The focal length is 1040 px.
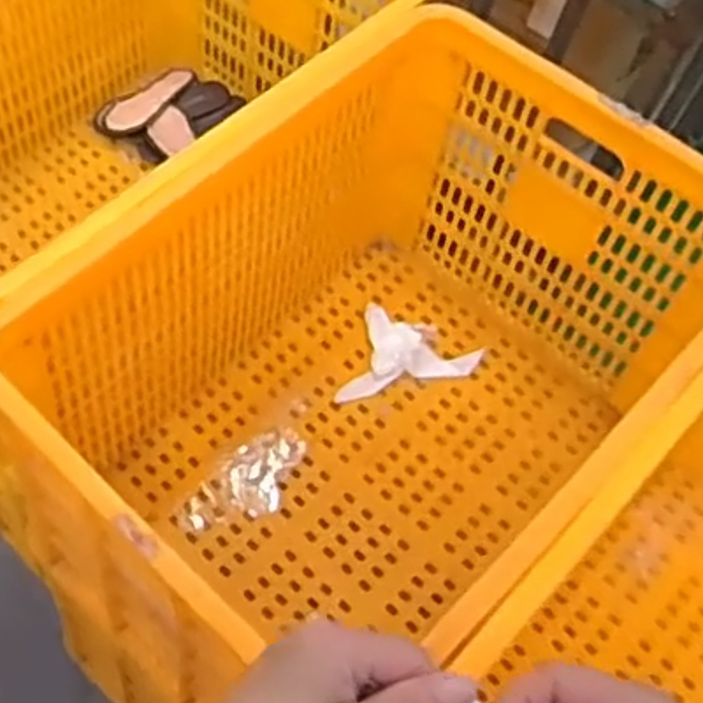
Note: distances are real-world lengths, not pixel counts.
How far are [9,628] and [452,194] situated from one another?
868 mm

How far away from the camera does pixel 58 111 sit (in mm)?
1341

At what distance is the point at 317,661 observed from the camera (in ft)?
1.301

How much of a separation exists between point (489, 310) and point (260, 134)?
451 millimetres

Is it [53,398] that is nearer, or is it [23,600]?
[53,398]

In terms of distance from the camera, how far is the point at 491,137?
1.103 m

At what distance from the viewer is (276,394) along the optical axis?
120.6 cm

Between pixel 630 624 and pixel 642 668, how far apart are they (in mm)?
43

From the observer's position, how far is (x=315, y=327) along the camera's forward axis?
4.141 ft

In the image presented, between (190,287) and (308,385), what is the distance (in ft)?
0.867

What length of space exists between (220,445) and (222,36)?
1.857ft

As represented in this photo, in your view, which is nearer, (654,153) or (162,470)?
(654,153)

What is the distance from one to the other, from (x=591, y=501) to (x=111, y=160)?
839mm

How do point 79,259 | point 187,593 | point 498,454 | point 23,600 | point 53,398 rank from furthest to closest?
point 23,600
point 498,454
point 53,398
point 79,259
point 187,593

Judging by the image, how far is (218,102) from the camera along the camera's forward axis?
4.611 feet

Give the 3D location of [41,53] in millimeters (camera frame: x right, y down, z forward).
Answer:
(-392, -378, 1261)

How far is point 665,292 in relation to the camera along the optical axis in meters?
1.096

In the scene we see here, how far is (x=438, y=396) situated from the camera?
123.8 cm

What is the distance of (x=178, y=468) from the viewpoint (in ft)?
3.726

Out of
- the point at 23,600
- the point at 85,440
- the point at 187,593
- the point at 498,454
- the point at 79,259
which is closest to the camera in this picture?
the point at 187,593

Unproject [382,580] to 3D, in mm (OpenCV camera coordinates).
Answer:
(29, 237, 1112)

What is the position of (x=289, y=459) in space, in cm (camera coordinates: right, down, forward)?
(-7.2, 12.0, 117.0)

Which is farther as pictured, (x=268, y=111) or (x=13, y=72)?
(x=13, y=72)
